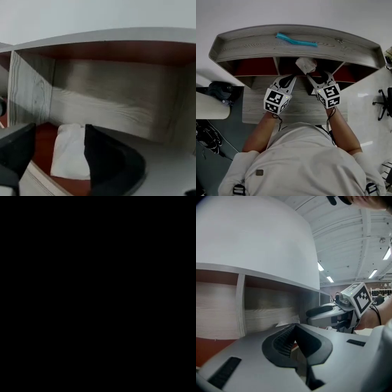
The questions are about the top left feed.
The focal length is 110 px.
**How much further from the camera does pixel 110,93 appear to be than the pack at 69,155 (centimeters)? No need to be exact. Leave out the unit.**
8

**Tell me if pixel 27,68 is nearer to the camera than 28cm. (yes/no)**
Yes.

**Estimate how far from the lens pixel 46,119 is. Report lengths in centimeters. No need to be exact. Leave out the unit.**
31

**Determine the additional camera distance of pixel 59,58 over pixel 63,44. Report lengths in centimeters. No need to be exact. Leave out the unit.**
15

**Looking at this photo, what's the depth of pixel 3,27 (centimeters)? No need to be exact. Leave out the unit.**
44

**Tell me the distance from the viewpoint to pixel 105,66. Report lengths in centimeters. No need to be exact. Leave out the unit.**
23

